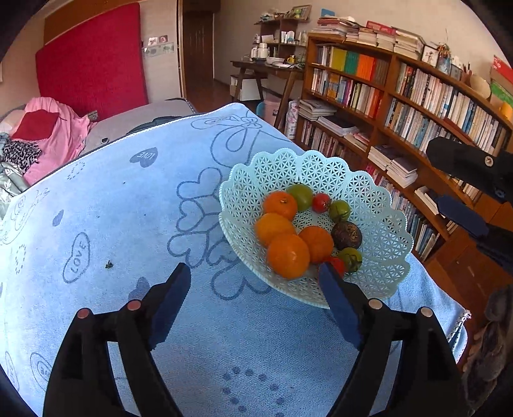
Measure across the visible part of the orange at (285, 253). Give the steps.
True size ≈ 4.2 cm
Opposite edges: (269, 242), (308, 269)
Apparent size = √((308 − 269)² + (269 − 242)²) = 47 px
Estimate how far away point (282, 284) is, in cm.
14.0
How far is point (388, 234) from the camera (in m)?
0.20
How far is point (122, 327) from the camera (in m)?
0.05
